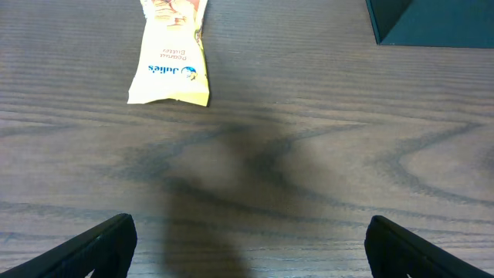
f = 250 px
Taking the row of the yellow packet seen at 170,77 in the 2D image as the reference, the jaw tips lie below it.
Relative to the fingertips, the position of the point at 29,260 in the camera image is lower.
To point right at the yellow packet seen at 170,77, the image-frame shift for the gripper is up.
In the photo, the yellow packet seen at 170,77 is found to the left of the gripper.
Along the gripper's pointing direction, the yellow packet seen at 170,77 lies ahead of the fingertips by 13.7 centimetres.
